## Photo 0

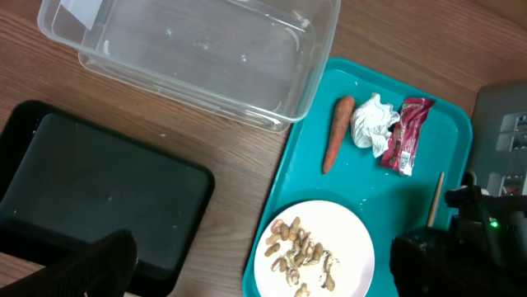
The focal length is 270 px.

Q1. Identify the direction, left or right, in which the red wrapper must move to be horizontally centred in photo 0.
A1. left

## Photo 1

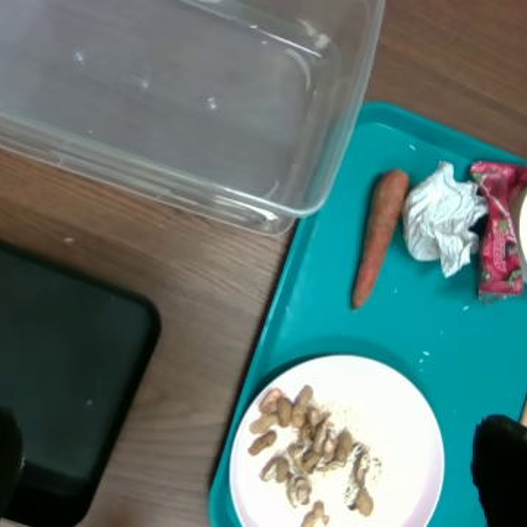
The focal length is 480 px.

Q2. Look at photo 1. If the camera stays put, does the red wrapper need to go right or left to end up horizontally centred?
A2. left

